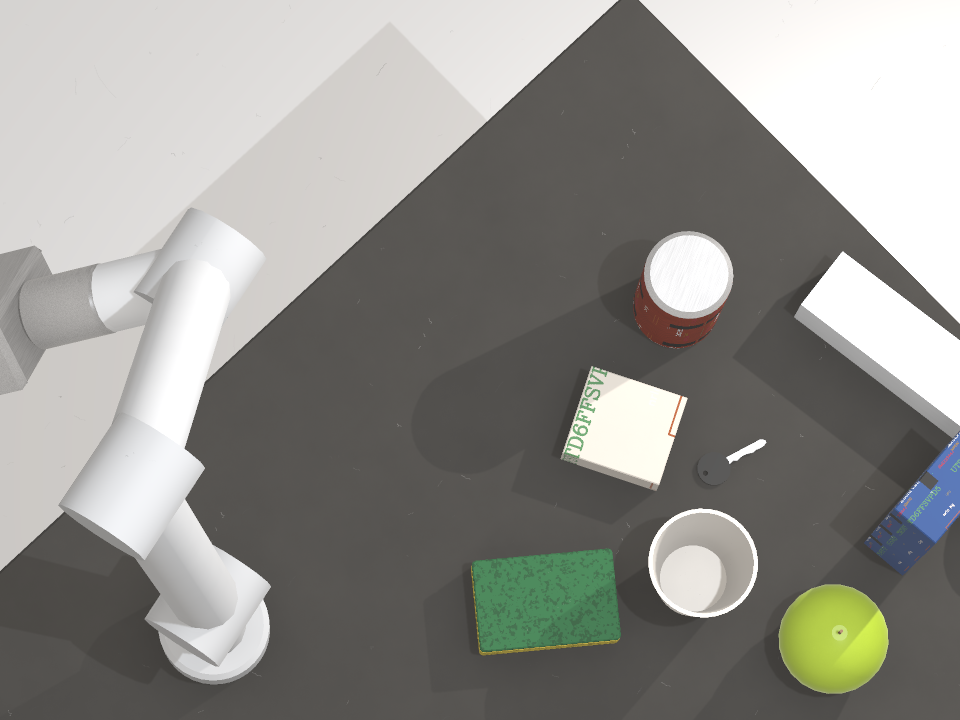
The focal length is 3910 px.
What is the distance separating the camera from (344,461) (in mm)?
2972

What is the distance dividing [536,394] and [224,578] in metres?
0.392

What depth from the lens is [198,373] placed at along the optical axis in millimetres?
2511

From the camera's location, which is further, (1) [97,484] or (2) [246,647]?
(2) [246,647]

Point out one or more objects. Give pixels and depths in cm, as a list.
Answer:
- box (624,428): 295.4 cm
- cup (703,563): 296.3 cm

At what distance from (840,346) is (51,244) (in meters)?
1.106

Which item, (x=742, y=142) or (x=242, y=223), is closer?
(x=742, y=142)

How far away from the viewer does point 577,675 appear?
2.947m

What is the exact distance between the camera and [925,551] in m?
2.847

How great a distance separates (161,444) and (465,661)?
2.019ft

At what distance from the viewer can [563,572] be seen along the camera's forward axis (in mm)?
2935

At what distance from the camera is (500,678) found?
2.945 meters

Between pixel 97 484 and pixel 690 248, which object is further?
pixel 690 248

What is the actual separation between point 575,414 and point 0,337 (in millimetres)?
508

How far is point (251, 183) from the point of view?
12.659 feet

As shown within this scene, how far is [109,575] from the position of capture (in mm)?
2950

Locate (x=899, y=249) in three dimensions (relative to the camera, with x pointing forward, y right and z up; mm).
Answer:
(3868, 414, 109)

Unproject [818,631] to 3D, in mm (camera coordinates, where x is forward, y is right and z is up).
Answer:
(2886, 250, -200)
